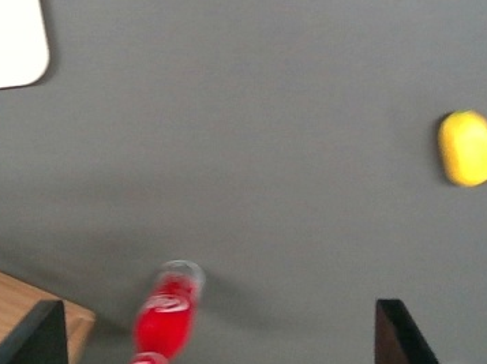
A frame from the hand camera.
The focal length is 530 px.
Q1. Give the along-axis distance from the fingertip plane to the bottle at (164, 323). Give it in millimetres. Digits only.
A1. 330

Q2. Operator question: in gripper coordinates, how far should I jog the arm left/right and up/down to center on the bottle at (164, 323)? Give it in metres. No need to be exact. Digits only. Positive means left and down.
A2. (+0.07, +0.18)

